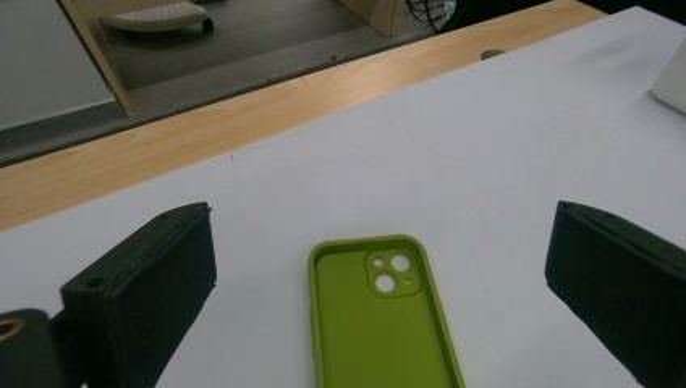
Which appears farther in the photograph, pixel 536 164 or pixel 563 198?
pixel 536 164

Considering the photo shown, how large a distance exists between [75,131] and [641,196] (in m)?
1.455

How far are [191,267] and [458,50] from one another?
0.457 metres

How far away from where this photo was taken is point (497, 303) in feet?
0.713

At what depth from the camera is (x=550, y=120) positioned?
33.2cm

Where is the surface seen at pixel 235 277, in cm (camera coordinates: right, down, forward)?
(-6.8, 5.4, 22.3)

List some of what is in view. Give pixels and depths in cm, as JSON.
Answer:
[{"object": "phone case", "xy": [381, 322], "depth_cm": 20.6}]

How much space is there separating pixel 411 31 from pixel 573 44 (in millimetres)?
1336

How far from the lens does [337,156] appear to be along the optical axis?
0.294 metres

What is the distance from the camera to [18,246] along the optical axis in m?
0.231

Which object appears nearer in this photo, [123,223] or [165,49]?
[123,223]

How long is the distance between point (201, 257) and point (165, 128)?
30.6 centimetres

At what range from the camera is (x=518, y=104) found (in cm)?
34.7

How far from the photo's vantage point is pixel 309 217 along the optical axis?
0.254 meters

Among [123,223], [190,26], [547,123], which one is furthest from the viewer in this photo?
[190,26]

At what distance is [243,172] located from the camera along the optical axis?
27.9 cm

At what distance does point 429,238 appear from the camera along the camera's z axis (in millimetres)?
245

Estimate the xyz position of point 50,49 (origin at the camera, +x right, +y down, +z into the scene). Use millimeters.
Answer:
(-833, -411, 994)
